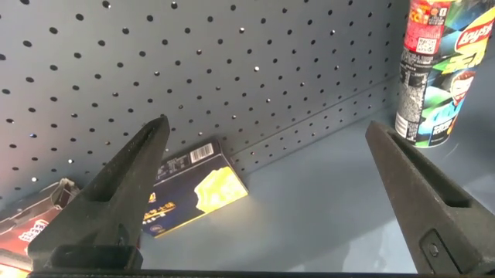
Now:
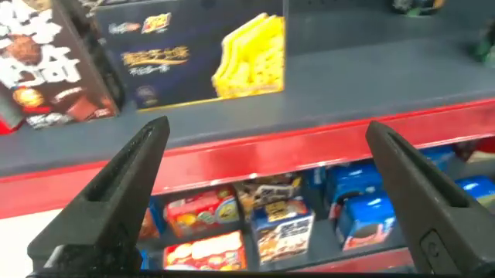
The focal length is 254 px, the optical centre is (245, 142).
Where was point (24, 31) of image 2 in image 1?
out of view
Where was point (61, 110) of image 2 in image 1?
out of view
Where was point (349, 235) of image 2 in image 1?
out of view
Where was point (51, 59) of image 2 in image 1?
out of view
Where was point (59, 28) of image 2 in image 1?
out of view
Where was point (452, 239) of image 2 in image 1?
on the gripper
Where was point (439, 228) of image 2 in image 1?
on the gripper
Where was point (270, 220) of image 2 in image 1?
out of view
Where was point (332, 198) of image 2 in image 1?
out of view
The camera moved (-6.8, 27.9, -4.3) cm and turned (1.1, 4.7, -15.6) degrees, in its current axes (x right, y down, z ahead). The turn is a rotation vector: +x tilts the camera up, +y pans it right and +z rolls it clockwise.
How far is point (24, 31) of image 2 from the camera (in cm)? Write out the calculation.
In image 1: out of view, so can't triangulate
Depth: about 21.2 cm
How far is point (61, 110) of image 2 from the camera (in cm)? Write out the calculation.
In image 1: out of view, so can't triangulate
Depth: about 26.7 cm
